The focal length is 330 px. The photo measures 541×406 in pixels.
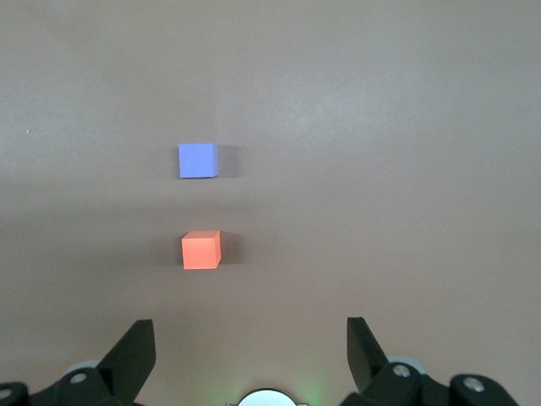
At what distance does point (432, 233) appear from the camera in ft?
2.182

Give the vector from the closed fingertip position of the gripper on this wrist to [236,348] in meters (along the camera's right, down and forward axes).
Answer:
(-0.069, 0.254, 0.549)

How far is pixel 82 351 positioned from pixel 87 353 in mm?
12

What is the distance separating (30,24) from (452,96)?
31.55 inches

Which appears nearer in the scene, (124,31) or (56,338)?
(124,31)

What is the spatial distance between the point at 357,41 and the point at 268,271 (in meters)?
0.480

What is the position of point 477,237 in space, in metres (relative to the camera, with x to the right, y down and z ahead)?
(0.420, 0.068, 0.666)

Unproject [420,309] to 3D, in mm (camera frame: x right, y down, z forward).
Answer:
(316, 224, 695)

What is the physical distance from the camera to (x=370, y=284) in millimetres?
685

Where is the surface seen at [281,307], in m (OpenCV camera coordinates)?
(0.018, 0.219, 0.696)

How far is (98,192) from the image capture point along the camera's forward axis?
0.654m

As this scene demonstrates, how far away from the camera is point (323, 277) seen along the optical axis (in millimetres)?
683

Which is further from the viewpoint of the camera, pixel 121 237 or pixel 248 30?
pixel 121 237

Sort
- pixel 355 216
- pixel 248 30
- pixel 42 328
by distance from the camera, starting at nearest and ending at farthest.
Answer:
pixel 248 30 < pixel 355 216 < pixel 42 328

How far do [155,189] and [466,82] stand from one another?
2.084 ft

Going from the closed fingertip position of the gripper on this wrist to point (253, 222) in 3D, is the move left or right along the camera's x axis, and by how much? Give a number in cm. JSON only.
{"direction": "left", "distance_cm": 2.9}

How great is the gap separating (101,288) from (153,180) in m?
0.262

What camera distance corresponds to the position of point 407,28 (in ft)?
1.961

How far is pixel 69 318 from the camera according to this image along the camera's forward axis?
703mm

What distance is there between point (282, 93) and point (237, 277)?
0.379 metres

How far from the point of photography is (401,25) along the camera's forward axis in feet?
1.958

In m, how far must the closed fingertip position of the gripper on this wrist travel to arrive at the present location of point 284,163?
0.500

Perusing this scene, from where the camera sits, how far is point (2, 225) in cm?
66.6

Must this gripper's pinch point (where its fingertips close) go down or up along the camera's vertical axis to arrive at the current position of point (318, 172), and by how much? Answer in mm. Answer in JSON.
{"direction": "up", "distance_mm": 121}

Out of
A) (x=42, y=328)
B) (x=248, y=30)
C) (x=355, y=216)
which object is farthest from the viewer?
(x=42, y=328)

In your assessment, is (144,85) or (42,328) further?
(42,328)

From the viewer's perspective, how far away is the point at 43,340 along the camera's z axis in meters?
0.712
